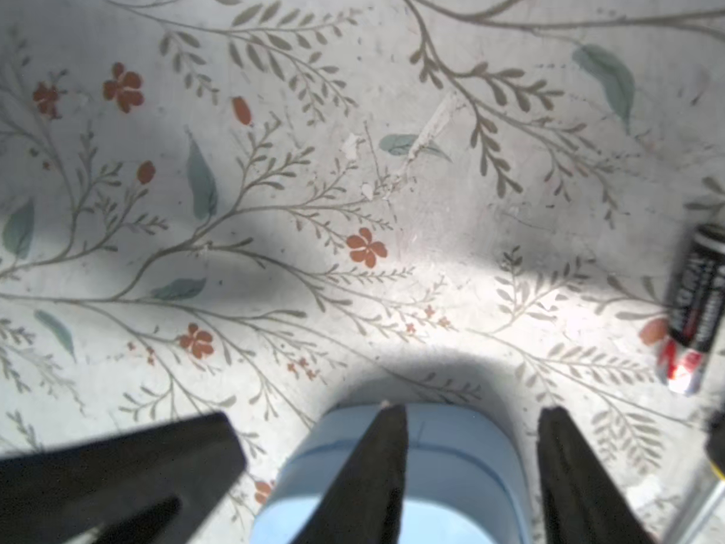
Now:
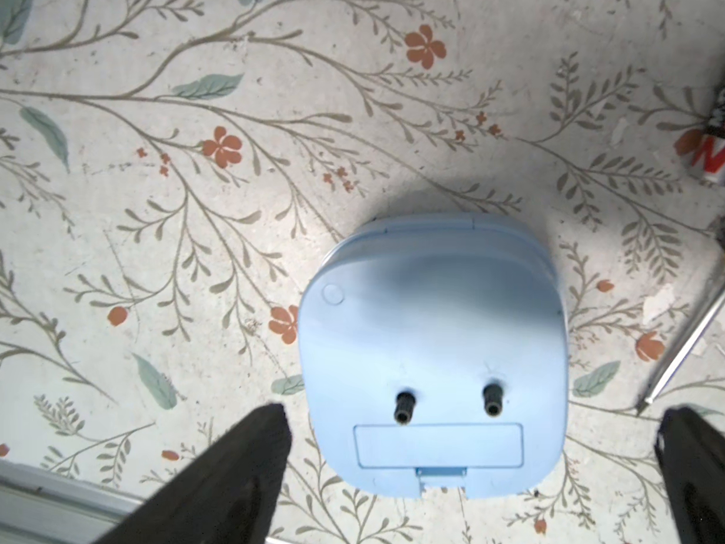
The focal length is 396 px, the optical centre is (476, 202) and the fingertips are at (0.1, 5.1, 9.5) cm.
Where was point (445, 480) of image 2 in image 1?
out of view
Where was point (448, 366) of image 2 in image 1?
out of view
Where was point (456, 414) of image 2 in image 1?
out of view
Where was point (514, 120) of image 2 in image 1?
[462, 312]
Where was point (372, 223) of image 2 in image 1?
[335, 413]
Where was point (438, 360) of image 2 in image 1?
out of view
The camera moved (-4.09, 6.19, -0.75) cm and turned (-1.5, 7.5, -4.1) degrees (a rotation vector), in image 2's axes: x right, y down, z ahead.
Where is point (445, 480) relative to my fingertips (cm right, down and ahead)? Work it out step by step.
Match in image 1: out of view, so can't triangulate
Estimated depth ≈ 14.3 cm
Right of the camera ≈ -1.1 cm
Down from the camera ≈ 9.4 cm
Offset = (right, down, depth) − fingertips = (-1.1, 9.4, 14.3) − (0.1, 5.1, 9.5) = (-1.2, 4.3, 4.8) cm
Between the fingers? no
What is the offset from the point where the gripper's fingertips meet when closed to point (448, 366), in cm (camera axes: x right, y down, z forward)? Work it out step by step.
Match in image 1: out of view, so can't triangulate
Estimated depth ≈ 13.0 cm
Right of the camera ≈ -0.9 cm
Down from the camera ≈ 5.0 cm
Offset = (right, down, depth) − fingertips = (-0.9, 5.0, 13.0) − (0.1, 5.1, 9.5) = (-1.0, -0.1, 3.5) cm
Between the fingers? no
